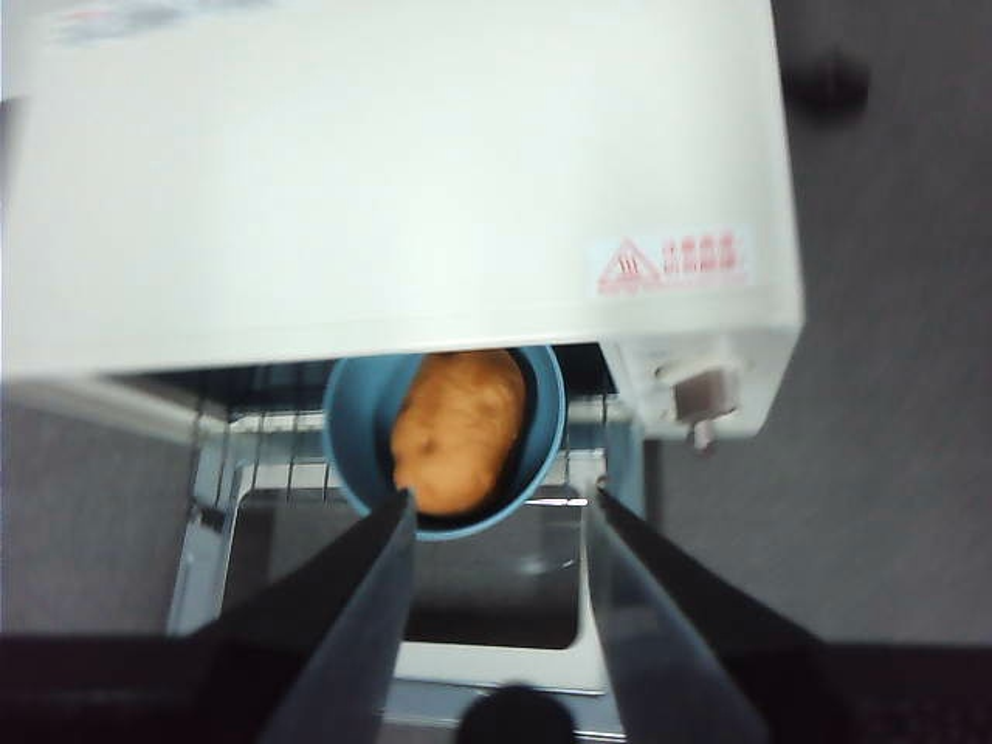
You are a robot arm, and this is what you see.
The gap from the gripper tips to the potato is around nineteen centimetres.
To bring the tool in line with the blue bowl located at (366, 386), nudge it left.
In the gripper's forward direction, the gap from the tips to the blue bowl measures twenty-two centimetres.
